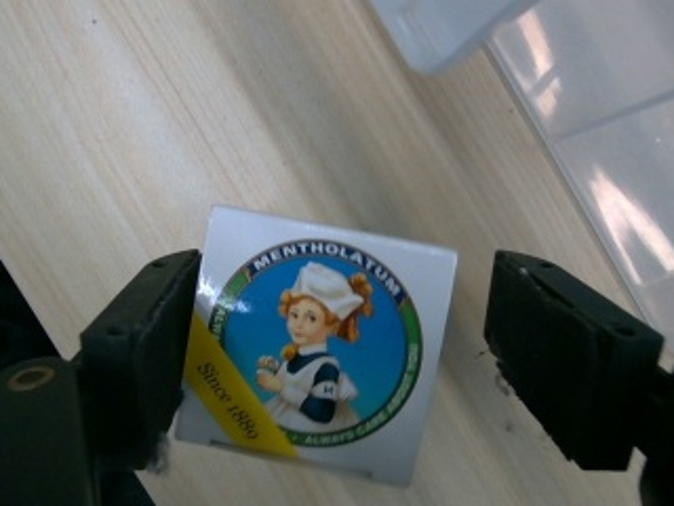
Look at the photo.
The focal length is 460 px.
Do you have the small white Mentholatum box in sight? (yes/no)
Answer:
yes
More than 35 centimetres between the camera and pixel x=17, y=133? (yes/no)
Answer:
no
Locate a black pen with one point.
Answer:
black pen not found
